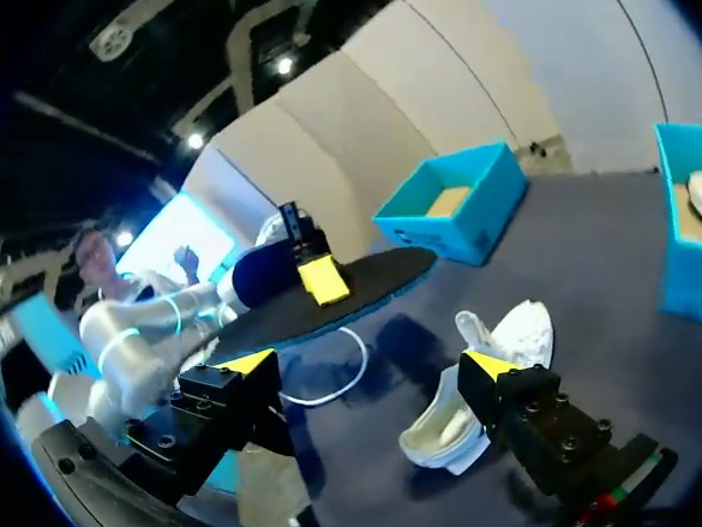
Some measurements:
Operator: point (573, 199) or point (355, 108) nearer to camera
Robot: point (573, 199)
Operator: In this photo, does point (573, 221) lie less than 0.2 m from the point the shot was taken from? True or false?
Robot: False.
Operator: what is distance of point (516, 238) to the camera
I need it in metres. Leave out the unit.
Robot: 0.48
Operator: What's the camera's distance to point (286, 132)? I need it in metres. Leave out the unit.
Robot: 1.79
Operator: Point (501, 132) or point (532, 81): which one is farther away from the camera?
Robot: point (501, 132)
